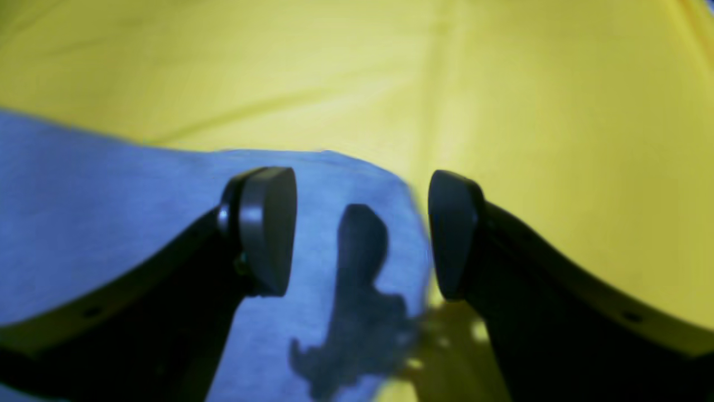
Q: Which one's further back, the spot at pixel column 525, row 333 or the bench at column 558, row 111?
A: bench at column 558, row 111
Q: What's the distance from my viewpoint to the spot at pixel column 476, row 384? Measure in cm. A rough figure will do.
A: 17
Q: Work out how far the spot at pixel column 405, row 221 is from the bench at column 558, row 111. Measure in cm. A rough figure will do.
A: 13
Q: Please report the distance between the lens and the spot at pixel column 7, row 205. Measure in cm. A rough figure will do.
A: 23
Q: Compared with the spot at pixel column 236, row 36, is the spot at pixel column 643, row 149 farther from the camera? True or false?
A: False
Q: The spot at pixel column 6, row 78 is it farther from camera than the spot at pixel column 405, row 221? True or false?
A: True
